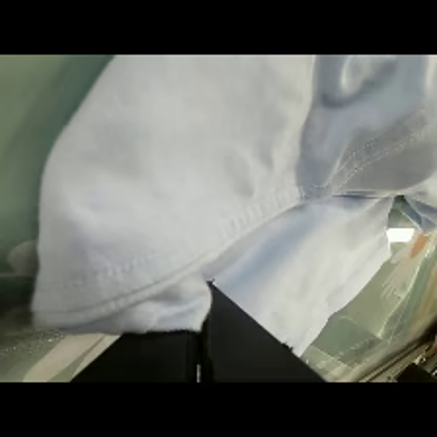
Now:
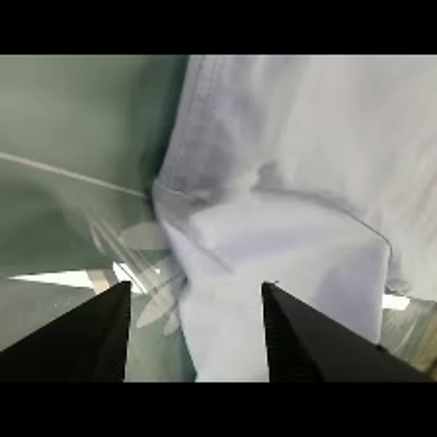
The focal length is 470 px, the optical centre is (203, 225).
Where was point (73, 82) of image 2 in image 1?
out of view
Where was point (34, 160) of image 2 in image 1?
out of view
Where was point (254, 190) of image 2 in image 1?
moved
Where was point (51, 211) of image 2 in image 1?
out of view
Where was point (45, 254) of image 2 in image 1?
out of view
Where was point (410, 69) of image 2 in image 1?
out of view
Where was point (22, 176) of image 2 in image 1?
out of view
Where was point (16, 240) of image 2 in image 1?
out of view
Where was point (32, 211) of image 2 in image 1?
out of view
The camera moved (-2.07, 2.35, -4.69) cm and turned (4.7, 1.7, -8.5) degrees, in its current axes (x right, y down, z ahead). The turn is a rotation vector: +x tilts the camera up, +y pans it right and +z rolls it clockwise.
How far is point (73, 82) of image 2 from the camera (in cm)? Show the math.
Same point in image 1: out of view, so can't triangulate
Estimated depth: about 13.2 cm
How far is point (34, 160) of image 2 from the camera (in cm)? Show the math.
Same point in image 1: out of view, so can't triangulate
Estimated depth: about 13.8 cm
